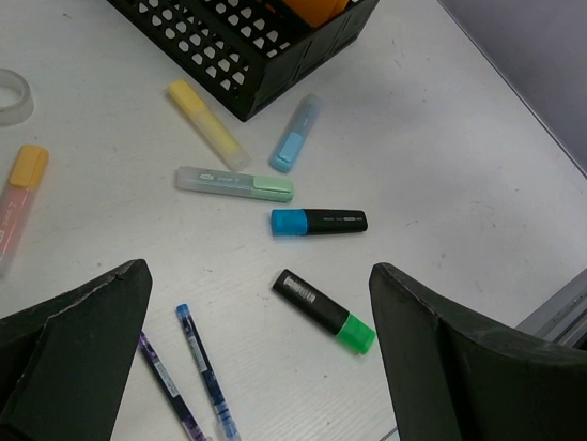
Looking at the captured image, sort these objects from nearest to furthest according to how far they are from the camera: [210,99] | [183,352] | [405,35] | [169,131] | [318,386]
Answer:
[183,352] → [318,386] → [169,131] → [210,99] → [405,35]

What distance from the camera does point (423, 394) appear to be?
97 millimetres

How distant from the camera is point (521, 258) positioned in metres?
0.526

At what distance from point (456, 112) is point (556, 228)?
0.676 feet

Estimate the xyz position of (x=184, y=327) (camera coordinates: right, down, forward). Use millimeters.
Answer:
(-91, 89, 345)

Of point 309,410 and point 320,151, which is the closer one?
point 309,410

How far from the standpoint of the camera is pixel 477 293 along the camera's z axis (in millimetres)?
477

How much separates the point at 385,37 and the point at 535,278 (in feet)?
1.287

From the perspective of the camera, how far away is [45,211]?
35.0 cm

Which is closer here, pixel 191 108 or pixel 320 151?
pixel 191 108

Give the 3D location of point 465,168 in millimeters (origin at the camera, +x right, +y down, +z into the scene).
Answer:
(226, -68, 563)

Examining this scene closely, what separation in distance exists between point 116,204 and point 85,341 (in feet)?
0.984

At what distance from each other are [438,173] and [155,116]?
34.9 centimetres

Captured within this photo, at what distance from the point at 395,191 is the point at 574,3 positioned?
43.9cm

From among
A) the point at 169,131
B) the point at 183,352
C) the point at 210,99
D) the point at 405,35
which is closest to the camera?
the point at 183,352

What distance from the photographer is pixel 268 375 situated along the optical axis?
358 millimetres

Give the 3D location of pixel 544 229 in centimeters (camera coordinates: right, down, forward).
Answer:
(33.1, 1.2, 56.5)

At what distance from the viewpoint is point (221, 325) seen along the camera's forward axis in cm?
36.2

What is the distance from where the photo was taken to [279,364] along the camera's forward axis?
36.5 centimetres

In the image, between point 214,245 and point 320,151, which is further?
point 320,151

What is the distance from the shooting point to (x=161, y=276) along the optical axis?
14.23 inches

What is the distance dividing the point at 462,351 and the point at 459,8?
85.3cm

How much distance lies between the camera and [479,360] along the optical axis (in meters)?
0.071
